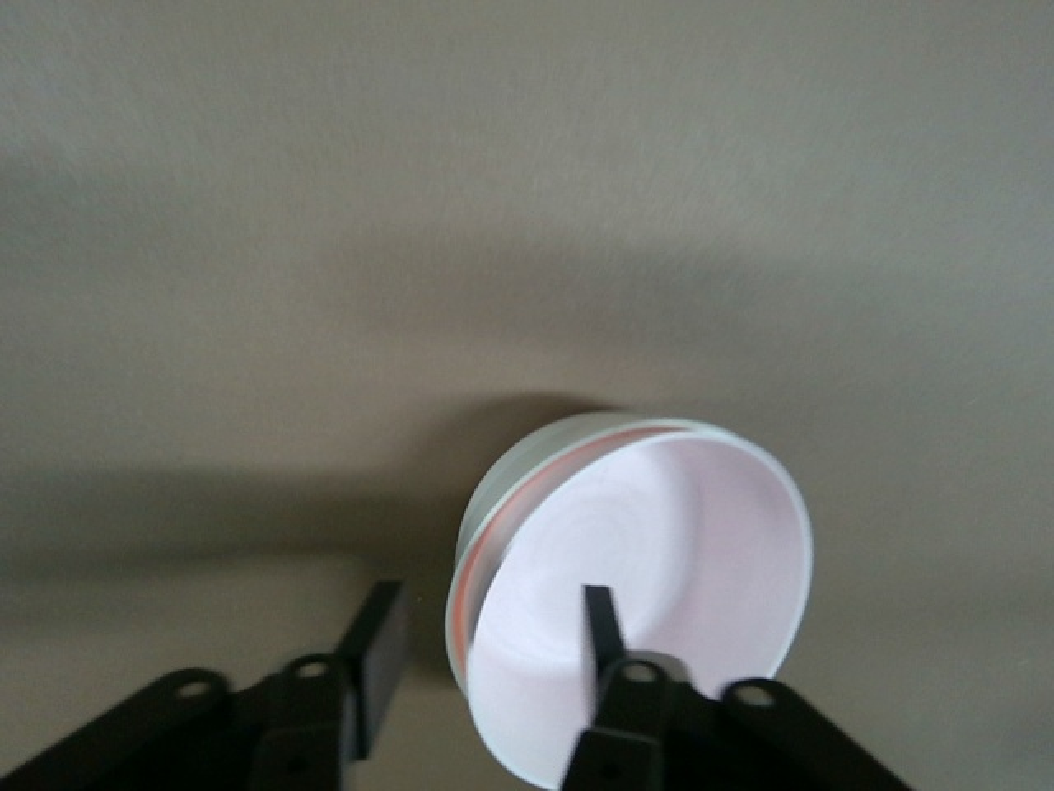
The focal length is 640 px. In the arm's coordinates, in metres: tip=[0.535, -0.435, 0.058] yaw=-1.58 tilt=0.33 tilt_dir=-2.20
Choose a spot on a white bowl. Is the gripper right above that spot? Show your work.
White bowl: pixel (531, 463)
Going straight down, the gripper lands at: (487, 629)
Offset right in the image ≈ 0.018 m
Offset up in the image ≈ 0.039 m
Image right, in the arm's axes = (cos(yaw), sin(yaw)) = (cos(-1.58), sin(-1.58)) = (-0.009, -1.000)
Image up, in the arm's axes = (-sin(yaw), cos(yaw)) = (1.000, -0.009)
Move = offset right * image right + offset up * image up = 0.018 * (-0.009, -1.000) + 0.039 * (1.000, -0.009) = (0.039, -0.018) m
Goal = tip + move = (0.535, -0.435) + (0.039, -0.018) = (0.574, -0.453) m
Distance to move = sqrt(0.039^2 + (-0.018)^2) = 0.043 m
Lined up (within 0.02 m)? 0.043 >= 0.02, so no
